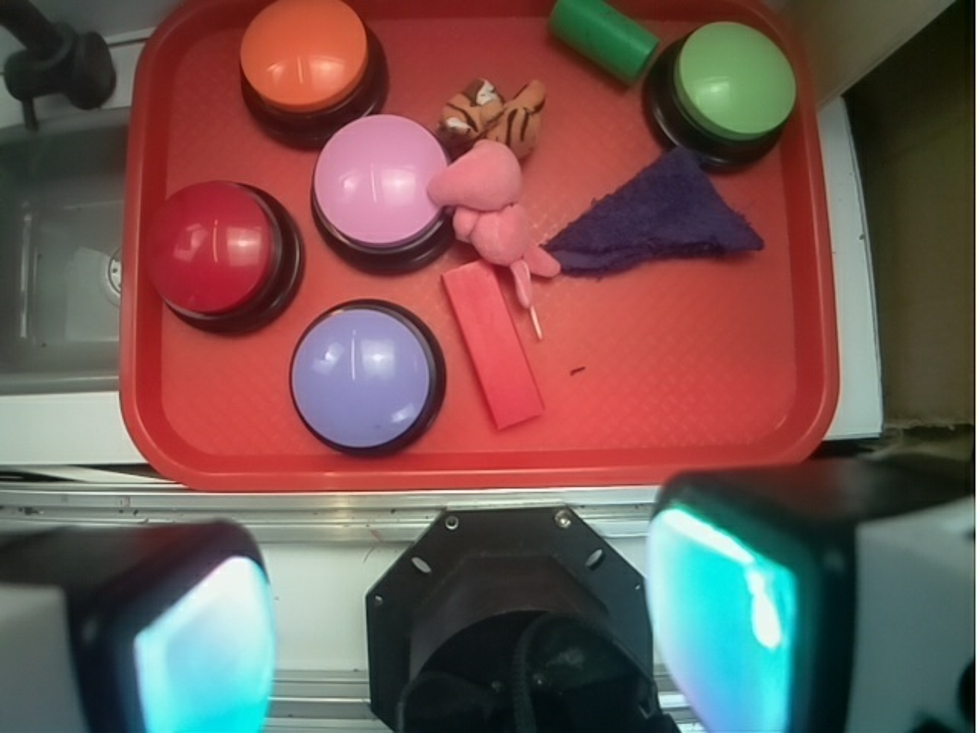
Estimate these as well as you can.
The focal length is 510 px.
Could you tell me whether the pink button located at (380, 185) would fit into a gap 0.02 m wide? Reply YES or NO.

NO

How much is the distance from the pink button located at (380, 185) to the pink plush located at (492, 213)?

0.059 m

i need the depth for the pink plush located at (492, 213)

0.252 m

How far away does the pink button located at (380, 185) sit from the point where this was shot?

0.255 m

